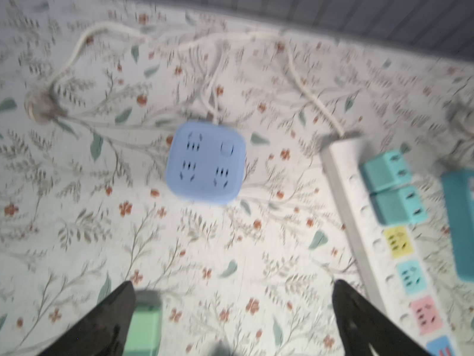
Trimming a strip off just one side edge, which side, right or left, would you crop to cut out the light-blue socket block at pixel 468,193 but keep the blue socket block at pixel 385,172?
Right.
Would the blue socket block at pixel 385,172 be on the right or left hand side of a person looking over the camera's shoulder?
Right.
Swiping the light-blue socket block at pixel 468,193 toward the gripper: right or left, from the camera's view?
Left.
